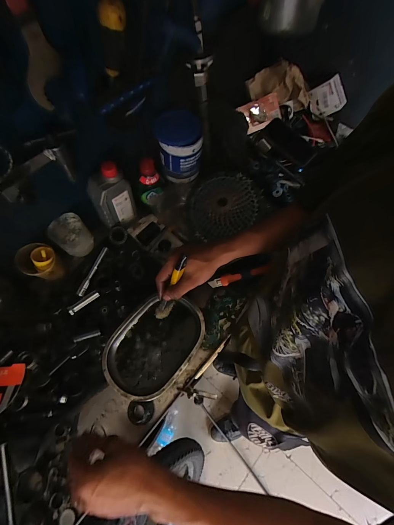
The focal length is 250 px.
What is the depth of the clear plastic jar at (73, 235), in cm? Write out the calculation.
Opposite edges: (57, 218), (84, 256)
True size across the view: about 10.7 cm
Size in the image = sqrt((84 - 57)^2 + (256 - 218)^2) = 47 px
Depth = focal length * true size / size in the image = 250 * 10.7 / 47 = 56.9 cm
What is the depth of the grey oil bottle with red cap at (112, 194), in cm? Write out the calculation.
Opposite edges: (101, 164), (130, 222)
True size across the view: about 14.5 cm
Size in the image = sqrt((130 - 101)^2 + (222 - 164)^2) = 65 px
Depth = focal length * true size / size in the image = 250 * 14.5 / 65 = 55.8 cm
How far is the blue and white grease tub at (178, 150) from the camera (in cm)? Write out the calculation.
Opposite edges: (173, 110), (190, 181)
True size across the view: about 17.1 cm
Size in the image = sqrt((190 - 173)^2 + (181 - 110)^2) = 73 px
Depth = focal length * true size / size in the image = 250 * 17.1 / 73 = 58.6 cm
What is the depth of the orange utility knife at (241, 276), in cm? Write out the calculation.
Opposite edges: (209, 285), (269, 265)
True size across the view: about 14.6 cm
Size in the image = sqrt((269 - 209)^2 + (285 - 265)^2) = 63 px
Depth = focal length * true size / size in the image = 250 * 14.6 / 63 = 57.9 cm
